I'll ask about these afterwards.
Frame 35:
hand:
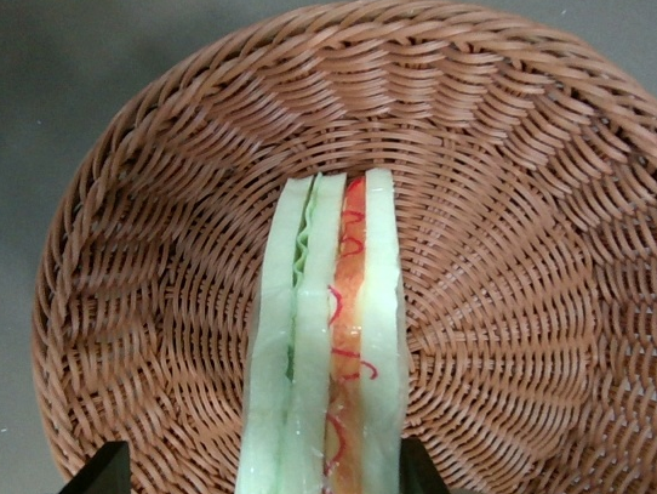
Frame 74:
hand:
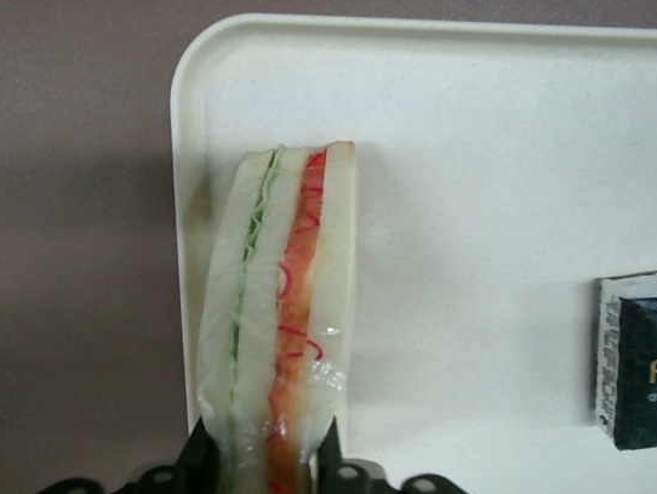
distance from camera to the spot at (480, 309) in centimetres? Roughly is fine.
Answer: Approximately 22cm
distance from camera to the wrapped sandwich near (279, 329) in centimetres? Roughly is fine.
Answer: Approximately 14cm
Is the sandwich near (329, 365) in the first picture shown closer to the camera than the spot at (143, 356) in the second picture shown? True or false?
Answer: True
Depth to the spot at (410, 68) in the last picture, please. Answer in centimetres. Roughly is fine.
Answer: Approximately 19cm
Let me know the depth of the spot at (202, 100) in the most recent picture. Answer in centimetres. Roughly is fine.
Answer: Approximately 20cm
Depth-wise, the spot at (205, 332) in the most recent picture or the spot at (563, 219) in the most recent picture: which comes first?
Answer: The spot at (205, 332) in the most recent picture
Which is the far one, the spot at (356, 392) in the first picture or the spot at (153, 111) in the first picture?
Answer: The spot at (153, 111) in the first picture
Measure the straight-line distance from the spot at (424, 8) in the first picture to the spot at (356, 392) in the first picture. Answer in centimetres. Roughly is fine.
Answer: Approximately 13cm
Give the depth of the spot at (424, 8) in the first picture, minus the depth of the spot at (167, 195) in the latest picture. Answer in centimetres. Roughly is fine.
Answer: -4cm
